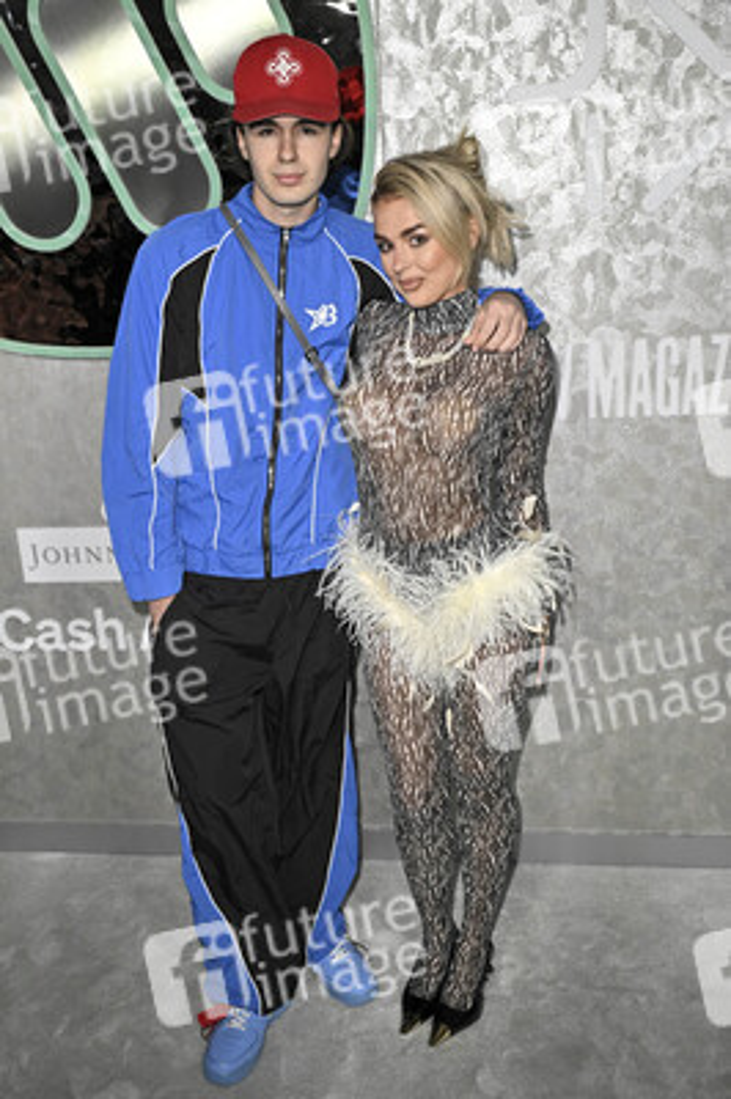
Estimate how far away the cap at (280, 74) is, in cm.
177.6
